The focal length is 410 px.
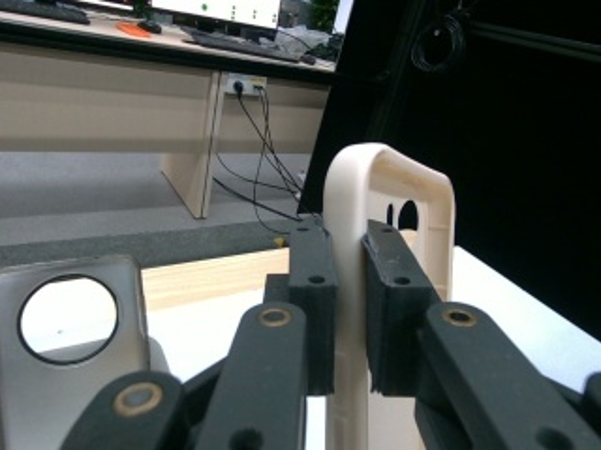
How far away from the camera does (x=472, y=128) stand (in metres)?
1.239

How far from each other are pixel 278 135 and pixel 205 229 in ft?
1.725

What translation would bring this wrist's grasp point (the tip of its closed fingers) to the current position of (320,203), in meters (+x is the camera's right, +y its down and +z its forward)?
(0.071, -0.097, 1.581)

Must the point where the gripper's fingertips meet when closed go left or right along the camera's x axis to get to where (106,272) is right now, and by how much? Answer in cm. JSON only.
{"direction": "left", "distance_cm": 13.0}

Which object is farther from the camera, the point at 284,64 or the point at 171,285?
the point at 284,64

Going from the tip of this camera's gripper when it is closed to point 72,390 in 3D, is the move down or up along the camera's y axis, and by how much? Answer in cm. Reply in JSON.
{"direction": "down", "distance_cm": 8.9}

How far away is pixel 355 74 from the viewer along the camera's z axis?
1.408 meters

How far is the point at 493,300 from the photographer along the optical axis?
0.563 m

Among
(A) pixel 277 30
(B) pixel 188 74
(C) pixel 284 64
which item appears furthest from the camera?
(A) pixel 277 30

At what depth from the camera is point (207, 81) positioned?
155.6 cm

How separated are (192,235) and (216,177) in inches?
23.34

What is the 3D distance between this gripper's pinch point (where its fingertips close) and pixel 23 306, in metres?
0.204

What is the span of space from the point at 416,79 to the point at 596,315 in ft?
2.925

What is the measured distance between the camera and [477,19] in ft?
3.935

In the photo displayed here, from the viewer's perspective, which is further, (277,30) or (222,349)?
(277,30)

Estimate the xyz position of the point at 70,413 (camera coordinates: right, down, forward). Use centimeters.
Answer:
(-13.3, 11.0, 23.7)

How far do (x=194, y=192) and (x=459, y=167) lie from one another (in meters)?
1.140

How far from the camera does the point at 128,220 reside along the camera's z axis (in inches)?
69.05

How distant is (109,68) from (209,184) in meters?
0.604

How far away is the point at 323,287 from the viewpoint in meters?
0.077

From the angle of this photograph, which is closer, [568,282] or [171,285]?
[171,285]

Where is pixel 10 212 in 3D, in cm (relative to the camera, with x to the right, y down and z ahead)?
(-114.9, -4.8, 162.4)

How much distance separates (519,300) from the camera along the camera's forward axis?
0.577m

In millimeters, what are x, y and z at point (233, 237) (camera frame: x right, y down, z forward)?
(-292, 54, 1802)

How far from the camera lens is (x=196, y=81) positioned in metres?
1.538

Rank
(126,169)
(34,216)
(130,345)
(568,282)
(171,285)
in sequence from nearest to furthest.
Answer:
(130,345) → (171,285) → (568,282) → (34,216) → (126,169)

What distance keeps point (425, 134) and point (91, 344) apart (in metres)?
1.311
